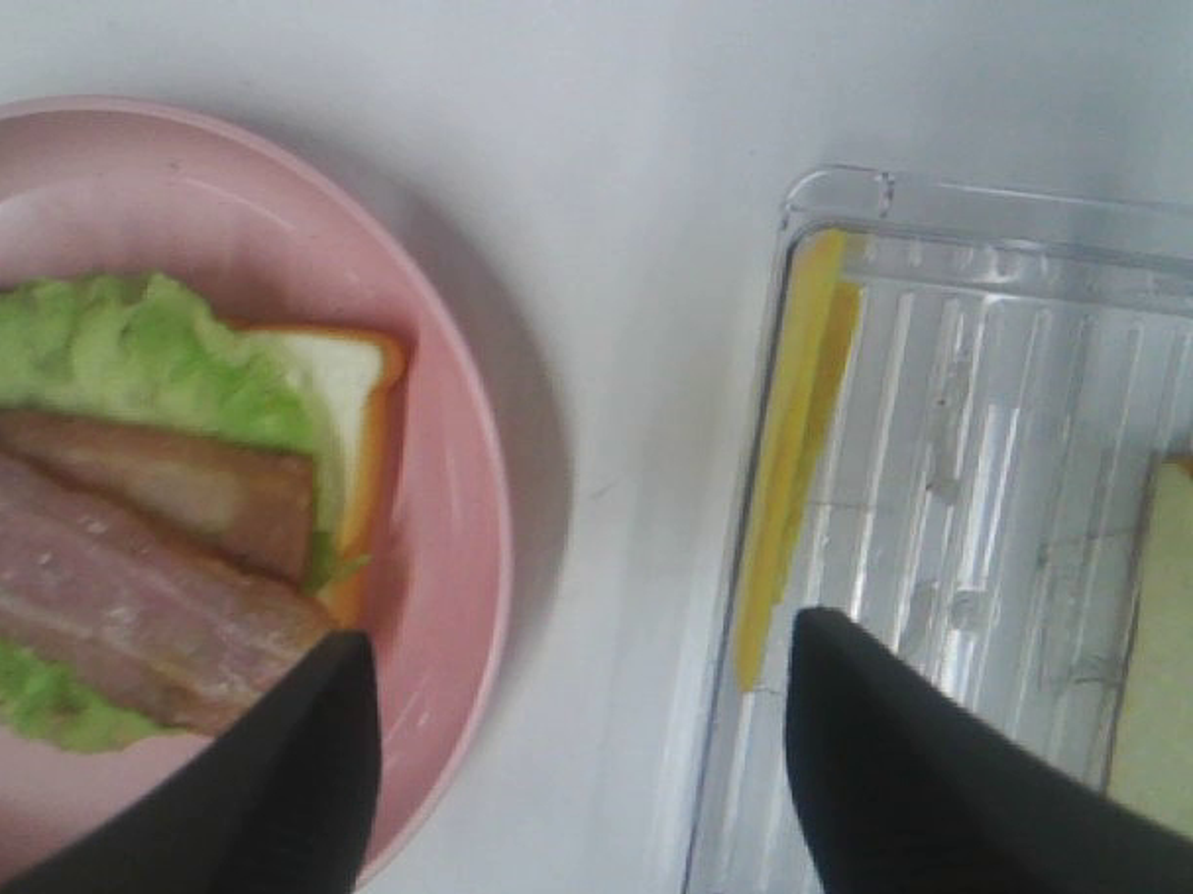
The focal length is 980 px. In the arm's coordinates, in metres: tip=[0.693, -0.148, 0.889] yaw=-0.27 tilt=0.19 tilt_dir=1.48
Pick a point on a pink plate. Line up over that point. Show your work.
Pink plate: pixel (56, 185)
Going straight down, the gripper lands at: (588, 484)
Offset right in the picture ≈ -0.139 m
Offset up in the picture ≈ 0.076 m
Picture right, in the arm's axes = (cos(yaw), sin(yaw)) = (cos(-0.27), sin(-0.27)) = (0.964, -0.267)
Picture up, in the arm's axes = (-sin(yaw), cos(yaw)) = (0.267, 0.964)
Move = offset right × picture right + offset up × picture up = -0.139 × (0.964, -0.267) + 0.076 × (0.267, 0.964) = (-0.114, 0.110) m
Target = tip + move = (0.693, -0.148) + (-0.114, 0.110) = (0.579, -0.038) m
Length of the move = √((-0.114)² + 0.110²) = 0.158 m
Lined up before the move (within 0.02 m)? 0.158 ≥ 0.02, so no
